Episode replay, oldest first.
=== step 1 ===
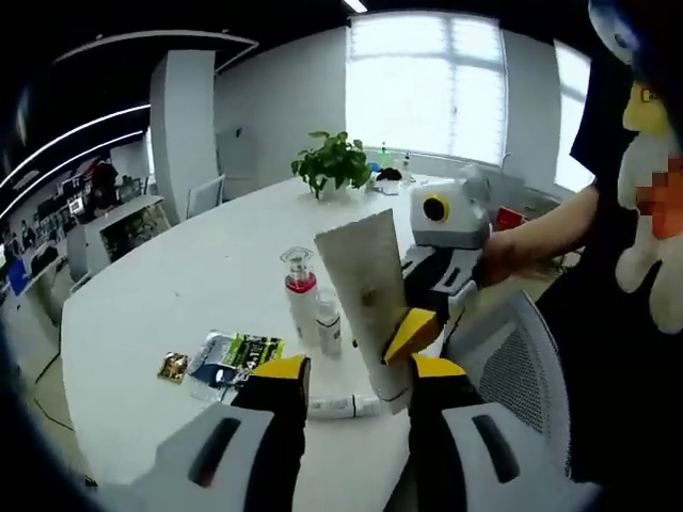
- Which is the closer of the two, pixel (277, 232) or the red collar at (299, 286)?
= red collar at (299, 286)
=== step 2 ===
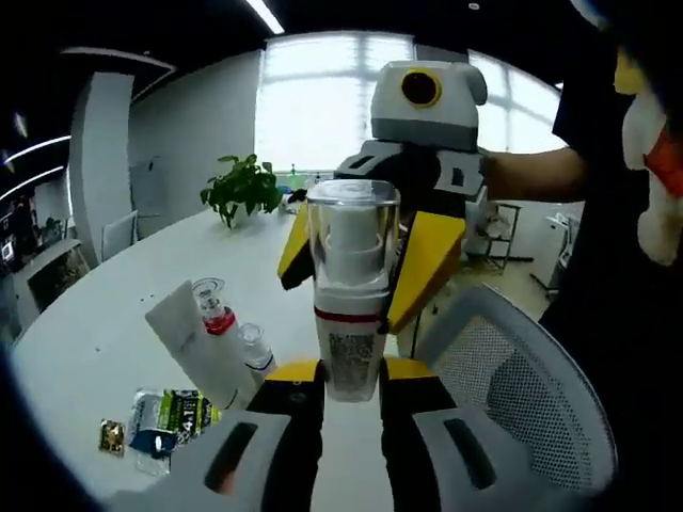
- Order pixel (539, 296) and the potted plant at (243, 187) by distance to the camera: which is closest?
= potted plant at (243, 187)
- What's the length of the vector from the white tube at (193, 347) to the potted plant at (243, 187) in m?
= 0.820
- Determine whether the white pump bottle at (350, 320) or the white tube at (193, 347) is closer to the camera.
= white pump bottle
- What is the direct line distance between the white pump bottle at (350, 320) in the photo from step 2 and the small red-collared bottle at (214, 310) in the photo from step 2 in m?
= 0.198
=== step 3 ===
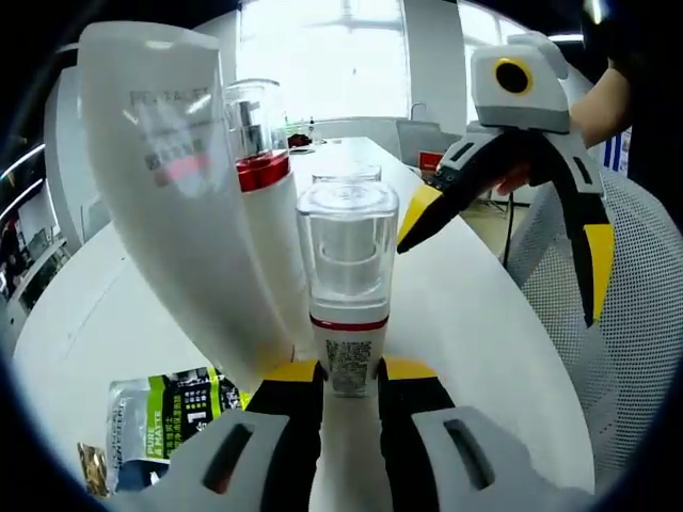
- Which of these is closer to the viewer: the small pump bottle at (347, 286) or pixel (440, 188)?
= small pump bottle at (347, 286)
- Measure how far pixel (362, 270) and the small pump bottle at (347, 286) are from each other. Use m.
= 0.007
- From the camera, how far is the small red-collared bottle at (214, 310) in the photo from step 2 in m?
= 0.204
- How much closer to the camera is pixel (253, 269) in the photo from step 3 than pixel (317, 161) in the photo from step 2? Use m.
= 2.214
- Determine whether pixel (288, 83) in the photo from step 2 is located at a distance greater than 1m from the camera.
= Yes
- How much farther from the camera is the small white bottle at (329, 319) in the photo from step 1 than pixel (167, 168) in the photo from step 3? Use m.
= 0.261
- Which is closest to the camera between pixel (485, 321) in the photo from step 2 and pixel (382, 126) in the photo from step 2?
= pixel (382, 126) in the photo from step 2
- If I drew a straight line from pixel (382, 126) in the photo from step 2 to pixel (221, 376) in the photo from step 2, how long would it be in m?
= 0.289
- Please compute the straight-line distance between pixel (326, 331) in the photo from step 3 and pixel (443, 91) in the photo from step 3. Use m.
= 2.698
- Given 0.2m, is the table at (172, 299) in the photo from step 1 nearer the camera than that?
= No
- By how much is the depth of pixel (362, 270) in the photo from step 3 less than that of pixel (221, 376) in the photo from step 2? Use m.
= 0.132
